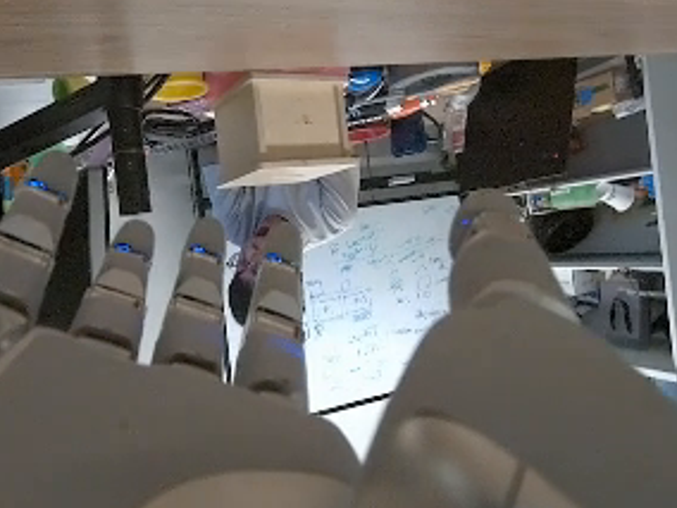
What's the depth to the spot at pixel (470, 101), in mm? 1106 mm
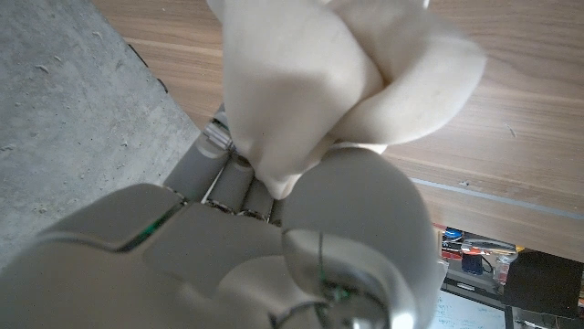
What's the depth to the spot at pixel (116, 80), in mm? 350 mm
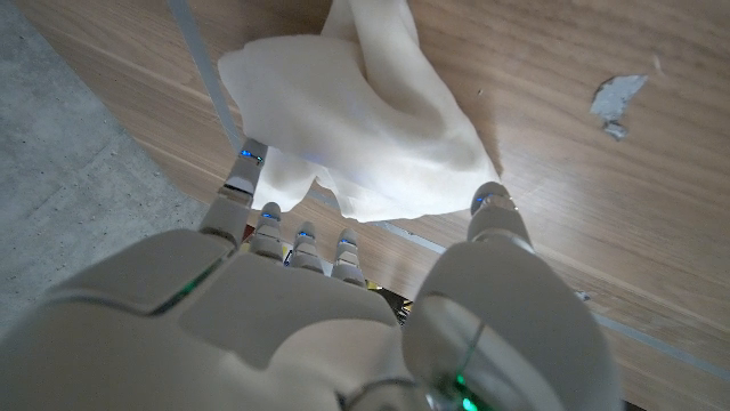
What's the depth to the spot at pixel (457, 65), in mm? 136 mm
